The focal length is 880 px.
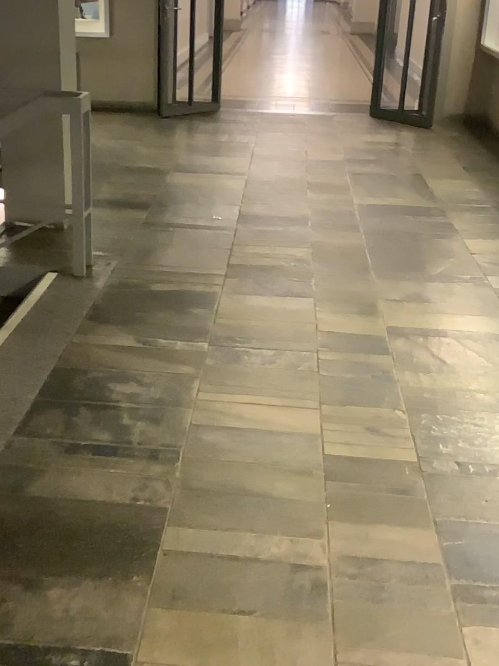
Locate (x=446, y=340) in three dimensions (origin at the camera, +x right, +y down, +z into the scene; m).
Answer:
(0.85, 0.03, 3.86)

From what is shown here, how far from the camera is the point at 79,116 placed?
4347 millimetres

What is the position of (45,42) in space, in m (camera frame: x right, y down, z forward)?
(-1.12, -1.60, 4.69)

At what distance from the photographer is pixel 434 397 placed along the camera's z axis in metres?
3.35

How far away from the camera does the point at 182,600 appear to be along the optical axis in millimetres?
2244

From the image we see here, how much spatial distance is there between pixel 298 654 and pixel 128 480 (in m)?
0.85

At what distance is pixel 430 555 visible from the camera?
2.47 meters

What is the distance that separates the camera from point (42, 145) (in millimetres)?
4307

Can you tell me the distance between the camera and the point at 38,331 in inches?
147

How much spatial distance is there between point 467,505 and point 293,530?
54 cm

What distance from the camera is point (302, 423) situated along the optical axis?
3124 millimetres

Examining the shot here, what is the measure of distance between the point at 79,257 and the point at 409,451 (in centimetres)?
214

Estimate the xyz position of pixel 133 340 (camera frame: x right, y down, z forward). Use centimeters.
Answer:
(-49, 3, 371)

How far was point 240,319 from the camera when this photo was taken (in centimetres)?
396

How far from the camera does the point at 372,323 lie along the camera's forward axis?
399cm
